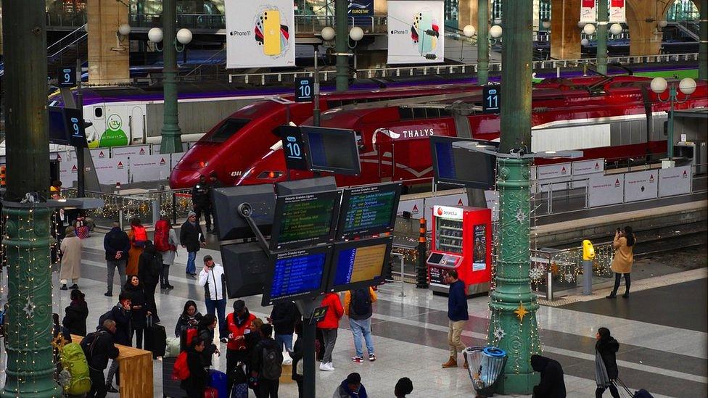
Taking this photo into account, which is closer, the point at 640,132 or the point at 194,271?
the point at 194,271

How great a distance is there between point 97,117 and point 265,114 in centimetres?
853

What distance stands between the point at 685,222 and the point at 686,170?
2054 millimetres

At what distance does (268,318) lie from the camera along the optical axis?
1527cm

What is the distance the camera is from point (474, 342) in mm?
17688

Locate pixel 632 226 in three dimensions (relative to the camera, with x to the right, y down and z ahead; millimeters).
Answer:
(6991, 691, 29188)

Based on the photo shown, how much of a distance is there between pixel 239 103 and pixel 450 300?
28.7 metres

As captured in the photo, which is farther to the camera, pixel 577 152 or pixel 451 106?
pixel 451 106

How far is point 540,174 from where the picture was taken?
33219mm

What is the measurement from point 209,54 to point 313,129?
150 feet

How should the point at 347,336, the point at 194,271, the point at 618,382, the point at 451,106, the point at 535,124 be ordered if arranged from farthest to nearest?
1. the point at 535,124
2. the point at 451,106
3. the point at 194,271
4. the point at 347,336
5. the point at 618,382

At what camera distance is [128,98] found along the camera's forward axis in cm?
4050

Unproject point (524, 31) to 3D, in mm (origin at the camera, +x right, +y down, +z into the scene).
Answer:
(2105, -2065, 14352)

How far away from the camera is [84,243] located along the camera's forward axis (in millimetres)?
26656

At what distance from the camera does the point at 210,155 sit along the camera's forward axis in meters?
32.9

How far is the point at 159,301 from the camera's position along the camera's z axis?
2075cm

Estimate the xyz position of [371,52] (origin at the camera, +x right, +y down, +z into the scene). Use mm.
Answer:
(1068, -8808, 70000)

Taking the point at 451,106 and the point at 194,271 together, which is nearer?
the point at 194,271

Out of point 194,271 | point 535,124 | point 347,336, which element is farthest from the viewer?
point 535,124

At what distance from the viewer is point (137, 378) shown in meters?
14.1

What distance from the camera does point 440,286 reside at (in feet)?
68.9

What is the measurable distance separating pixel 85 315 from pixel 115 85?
29.8 m

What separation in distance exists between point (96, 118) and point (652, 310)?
24247mm
